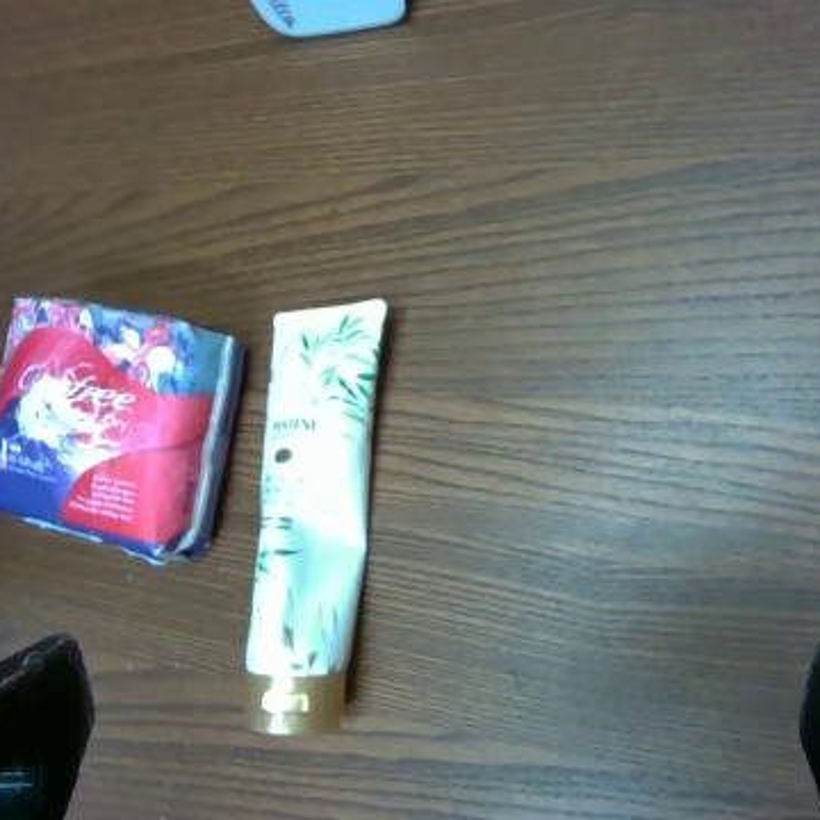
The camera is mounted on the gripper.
A grasp on the tube requires a jaw opening of about 52 mm.
Taking its longest dimension, the tube measures about 208 mm.
The range from the camera to the tube is 382 mm.
